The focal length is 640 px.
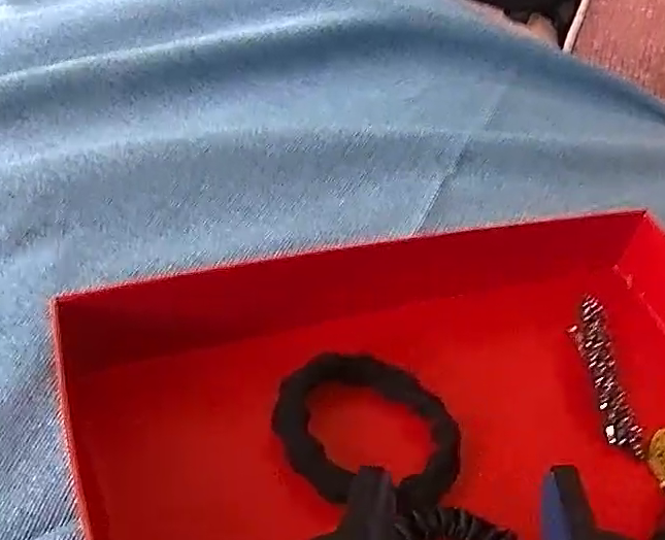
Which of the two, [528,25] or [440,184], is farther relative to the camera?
[528,25]

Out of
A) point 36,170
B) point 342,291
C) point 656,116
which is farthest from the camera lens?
point 656,116

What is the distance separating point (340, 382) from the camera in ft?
0.67

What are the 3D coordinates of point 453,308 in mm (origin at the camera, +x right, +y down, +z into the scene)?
(45, 14, 234)

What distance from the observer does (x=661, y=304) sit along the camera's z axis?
246mm

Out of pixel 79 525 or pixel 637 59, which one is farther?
pixel 637 59

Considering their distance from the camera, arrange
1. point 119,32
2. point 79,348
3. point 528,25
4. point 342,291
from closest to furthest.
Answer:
point 79,348, point 342,291, point 119,32, point 528,25

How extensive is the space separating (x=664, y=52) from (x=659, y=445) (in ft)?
1.16

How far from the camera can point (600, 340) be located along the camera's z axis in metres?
0.22

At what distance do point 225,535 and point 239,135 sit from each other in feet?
0.58

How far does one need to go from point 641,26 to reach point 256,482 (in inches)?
17.26

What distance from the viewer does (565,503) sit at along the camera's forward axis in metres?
0.09

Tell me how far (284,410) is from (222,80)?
19.8 cm

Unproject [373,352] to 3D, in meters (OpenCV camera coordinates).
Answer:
(0.014, 0.028, 0.215)

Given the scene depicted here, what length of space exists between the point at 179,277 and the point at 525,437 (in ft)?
0.40

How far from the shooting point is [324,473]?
0.561 ft

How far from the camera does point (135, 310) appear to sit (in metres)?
0.19

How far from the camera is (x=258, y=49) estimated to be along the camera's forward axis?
32.9 centimetres

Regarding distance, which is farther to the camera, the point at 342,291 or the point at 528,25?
the point at 528,25

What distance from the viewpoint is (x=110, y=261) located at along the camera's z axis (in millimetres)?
229

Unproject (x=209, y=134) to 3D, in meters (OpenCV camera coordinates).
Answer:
(-0.056, -0.060, 0.276)

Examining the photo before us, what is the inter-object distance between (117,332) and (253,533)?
0.07 meters

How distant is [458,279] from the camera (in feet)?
0.77
